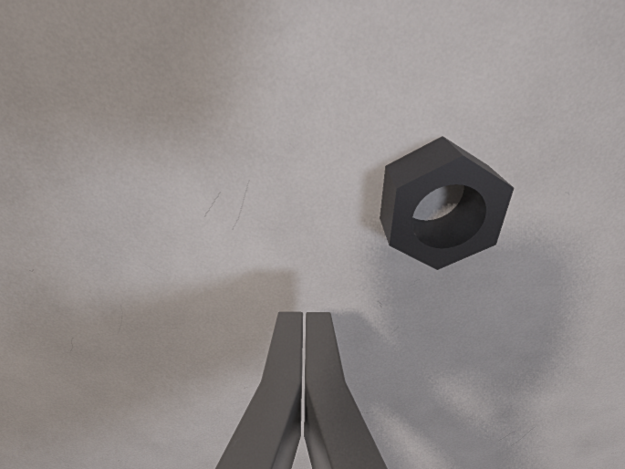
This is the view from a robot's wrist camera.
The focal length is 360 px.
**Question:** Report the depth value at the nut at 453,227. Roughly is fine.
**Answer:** 0.09 m

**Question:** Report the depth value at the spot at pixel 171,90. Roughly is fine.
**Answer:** 0.08 m

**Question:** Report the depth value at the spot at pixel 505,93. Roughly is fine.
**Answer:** 0.08 m

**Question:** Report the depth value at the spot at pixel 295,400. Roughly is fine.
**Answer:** 0.07 m

